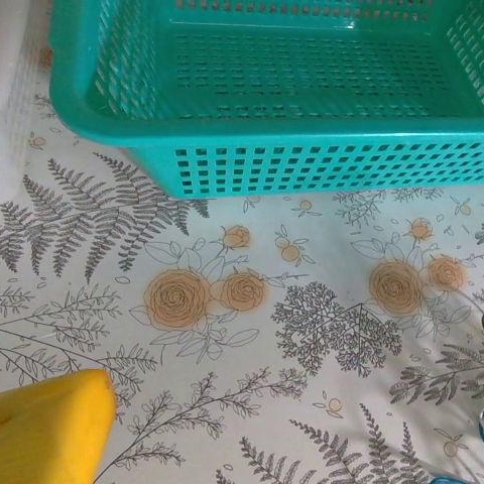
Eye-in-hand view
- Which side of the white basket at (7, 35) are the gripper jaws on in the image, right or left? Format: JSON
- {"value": "right"}
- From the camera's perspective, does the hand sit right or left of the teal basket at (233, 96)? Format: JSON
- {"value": "right"}
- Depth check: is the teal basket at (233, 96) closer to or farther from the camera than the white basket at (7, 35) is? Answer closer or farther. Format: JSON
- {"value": "farther"}
